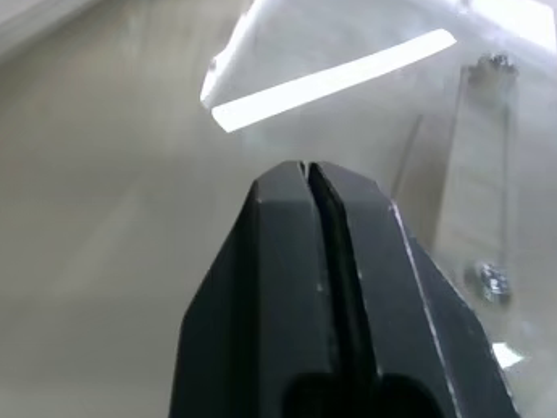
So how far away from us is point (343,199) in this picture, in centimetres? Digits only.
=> 7.8
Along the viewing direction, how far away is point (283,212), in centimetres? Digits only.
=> 7.5
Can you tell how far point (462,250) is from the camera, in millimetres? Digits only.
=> 176
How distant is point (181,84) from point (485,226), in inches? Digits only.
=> 4.1
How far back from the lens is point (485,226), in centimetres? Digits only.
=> 19.1
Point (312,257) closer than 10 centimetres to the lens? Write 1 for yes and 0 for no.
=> 1
